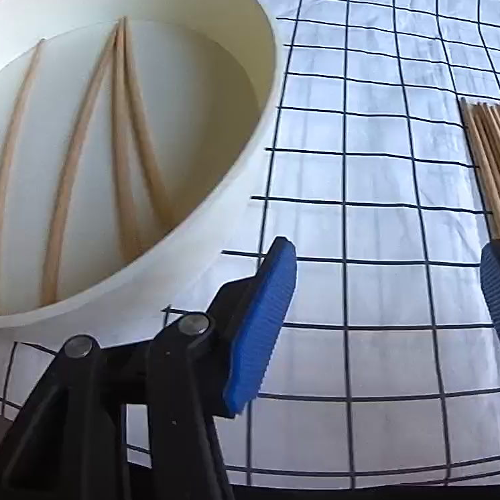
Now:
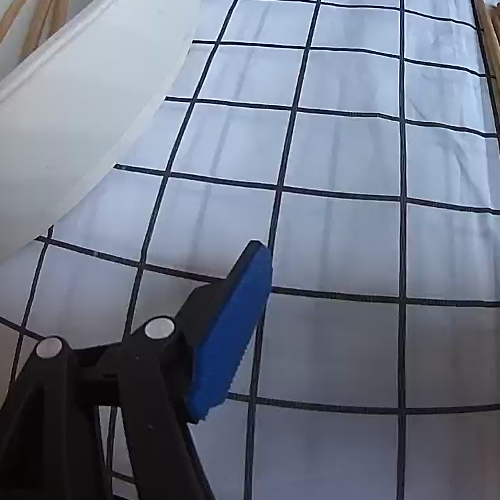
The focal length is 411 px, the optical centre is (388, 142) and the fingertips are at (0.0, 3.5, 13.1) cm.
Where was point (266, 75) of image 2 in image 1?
[317, 176]
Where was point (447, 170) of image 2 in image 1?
[452, 240]
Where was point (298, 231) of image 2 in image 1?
[361, 289]
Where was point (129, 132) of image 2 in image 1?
[219, 216]
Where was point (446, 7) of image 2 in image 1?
[439, 110]
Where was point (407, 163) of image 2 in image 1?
[426, 238]
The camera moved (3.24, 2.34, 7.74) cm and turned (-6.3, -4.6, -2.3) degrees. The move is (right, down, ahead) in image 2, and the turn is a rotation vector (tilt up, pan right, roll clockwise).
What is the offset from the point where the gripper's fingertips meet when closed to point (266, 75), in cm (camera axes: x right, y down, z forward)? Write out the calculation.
Same point in image 1: (317, 176)
Lens distortion: small
With the camera's turn undone = (317, 176) rotated by (6.3, 4.6, 2.3) degrees = (350, 128)
Shift in x = 350 - 266 = 84 px
Pixels from centre = 350 - 388 = -38 px
Depth = (focal length × move right - pixels from centre × move ahead) / shift = (411 × 3.24 - (-38) × 7.74) / 84 = (1331.64 - (-294.12)) / 84 = 1625.76 / 84 = 19.4 cm
Right of the camera ≈ -6.0 cm
Down from the camera ≈ -3.3 cm
From the fingertips = (right, down, depth) - fingertips = (-6.0, -3.3, 19.4) - (0.0, 3.5, 13.1) = (-6.0, -6.8, 6.3) cm
Between the fingers? no
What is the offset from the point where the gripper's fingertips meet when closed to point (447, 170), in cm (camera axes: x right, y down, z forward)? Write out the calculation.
Same point in image 1: (452, 240)
Lens distortion: small
With the camera's turn undone = (452, 240) rotated by (6.3, 4.6, 2.3) degrees = (482, 198)
Shift in x = 482 - 447 = 35 px
Pixels from centre = 482 - 388 = 94 px
Depth = (focal length × move right - pixels from centre × move ahead) / shift = (411 × 3.24 - 94 × 7.74) / 35 = (1331.64 - 727.56) / 35 = 604.08 / 35 = 17.3 cm
Right of the camera = (x - centre x) × depth / focal length = (447 - 388) × 17.3 / 411 = 2.5 cm
Down from the camera = (y - centre y) × depth / focal length = (170 - 142) × 17.3 / 411 = 1.2 cm
From the fingertips = (right, down, depth) - fingertips = (2.5, 1.2, 17.3) - (0.0, 3.5, 13.1) = (2.5, -2.3, 4.2) cm
Between the fingers? no
